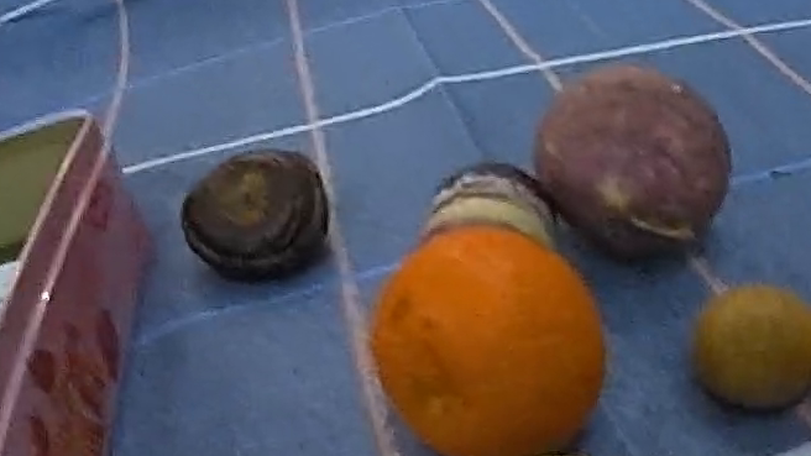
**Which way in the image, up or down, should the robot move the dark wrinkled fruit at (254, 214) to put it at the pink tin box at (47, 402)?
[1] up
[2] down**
2

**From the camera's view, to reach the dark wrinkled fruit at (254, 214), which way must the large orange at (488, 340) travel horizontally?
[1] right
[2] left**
2

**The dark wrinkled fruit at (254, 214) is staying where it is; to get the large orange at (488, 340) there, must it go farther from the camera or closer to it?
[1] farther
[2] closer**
1

